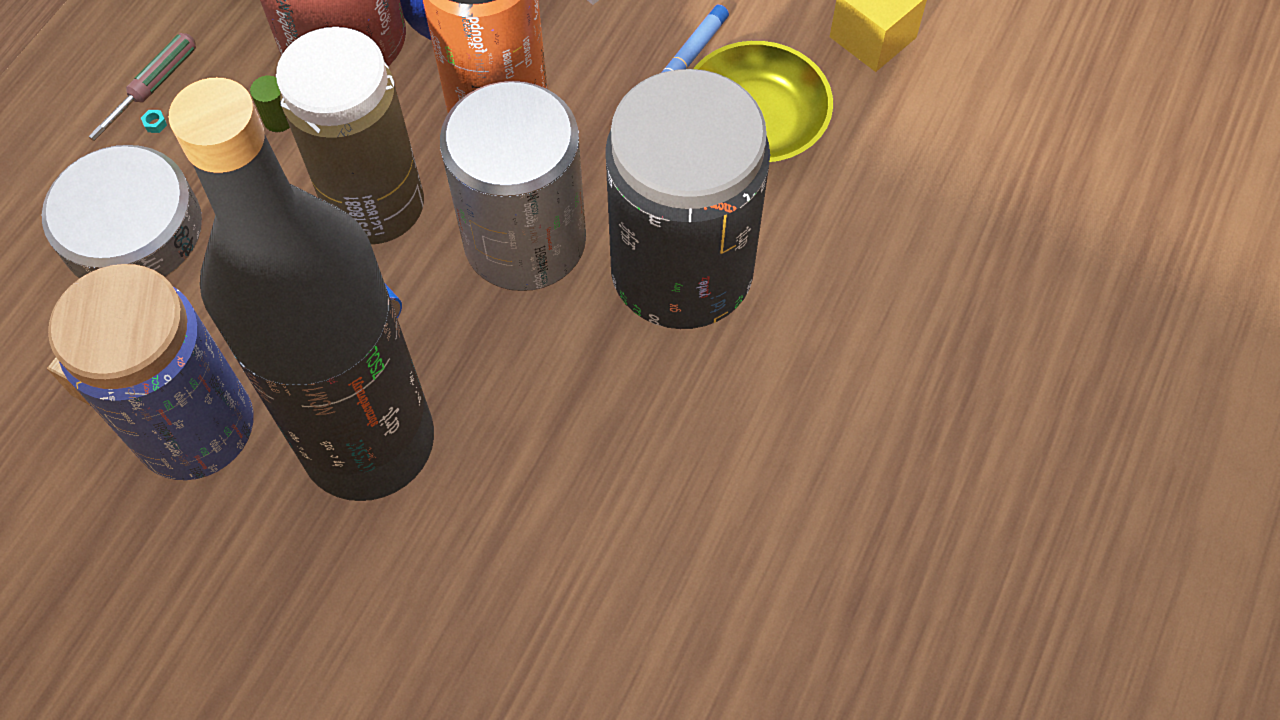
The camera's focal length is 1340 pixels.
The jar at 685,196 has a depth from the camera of 65.7 centimeters.
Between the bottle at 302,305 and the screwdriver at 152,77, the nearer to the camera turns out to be the bottle.
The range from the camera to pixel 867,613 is 70.7 centimeters.
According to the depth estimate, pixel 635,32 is 88.0 centimeters from the camera.
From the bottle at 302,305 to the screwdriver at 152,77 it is 37.1 centimeters.
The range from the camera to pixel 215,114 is 48.3 centimeters.
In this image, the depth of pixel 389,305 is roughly 62.3 centimeters.
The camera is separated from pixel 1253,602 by 70.9 centimeters.
